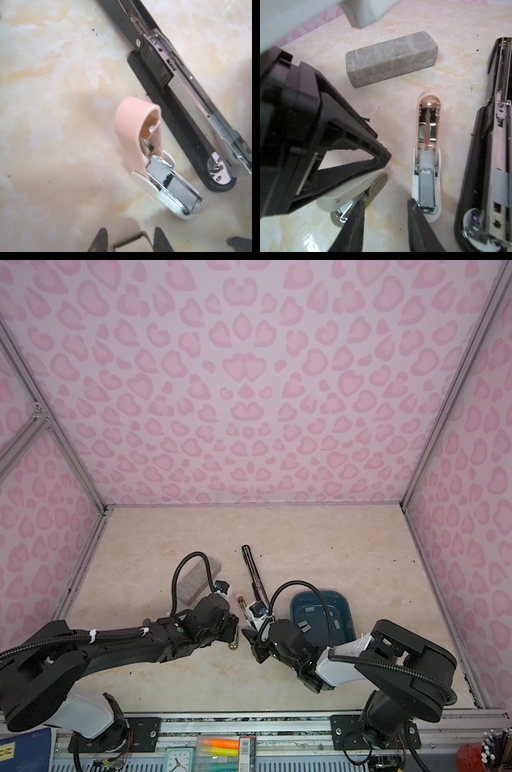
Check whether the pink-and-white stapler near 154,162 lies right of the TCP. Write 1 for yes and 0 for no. 1
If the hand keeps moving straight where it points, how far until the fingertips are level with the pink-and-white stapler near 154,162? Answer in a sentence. Only counting the approach direction, the pink-and-white stapler near 154,162 is forward of the fingertip plane by 0.043 meters.
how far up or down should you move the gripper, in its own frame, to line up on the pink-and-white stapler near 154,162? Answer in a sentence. To bring the jaws onto the pink-and-white stapler near 154,162 vertically in the wrist view, the gripper should travel 0.020 meters up.
